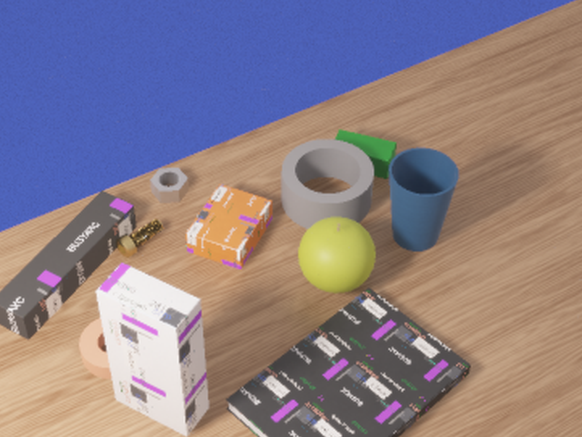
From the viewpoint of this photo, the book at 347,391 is 44.8 inches away.
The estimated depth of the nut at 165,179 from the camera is 53.3 inches.
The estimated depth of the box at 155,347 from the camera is 40.6 inches.
